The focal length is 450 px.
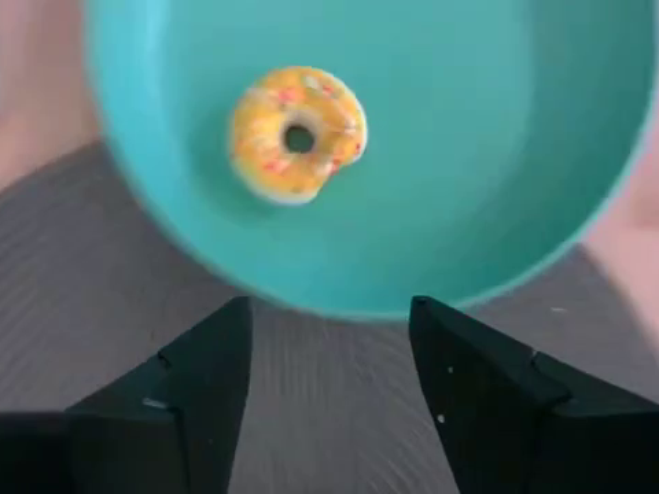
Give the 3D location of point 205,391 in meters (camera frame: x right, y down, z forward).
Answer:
(-0.018, 0.021, 0.064)

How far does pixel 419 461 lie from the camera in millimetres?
185

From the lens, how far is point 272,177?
151mm

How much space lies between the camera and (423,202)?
0.578 feet

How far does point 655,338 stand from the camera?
196mm

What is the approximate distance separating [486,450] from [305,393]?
0.110m

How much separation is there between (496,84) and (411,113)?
0.036m

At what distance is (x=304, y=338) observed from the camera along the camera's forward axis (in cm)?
17.9

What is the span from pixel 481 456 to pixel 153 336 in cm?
13.3

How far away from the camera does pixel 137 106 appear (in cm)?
15.3

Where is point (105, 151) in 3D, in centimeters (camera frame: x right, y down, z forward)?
(-8.8, -3.8, 16.9)

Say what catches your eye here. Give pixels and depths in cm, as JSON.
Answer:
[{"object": "teal plate", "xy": [521, 165], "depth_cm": 17.9}, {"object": "yellow donut", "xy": [297, 135], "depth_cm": 15.5}]

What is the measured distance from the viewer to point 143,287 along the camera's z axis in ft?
0.561

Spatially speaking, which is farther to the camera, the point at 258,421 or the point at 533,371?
the point at 258,421

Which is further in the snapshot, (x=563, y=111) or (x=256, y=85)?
(x=563, y=111)

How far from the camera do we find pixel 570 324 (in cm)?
19.0

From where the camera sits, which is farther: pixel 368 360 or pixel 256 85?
pixel 368 360

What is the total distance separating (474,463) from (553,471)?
2.3cm
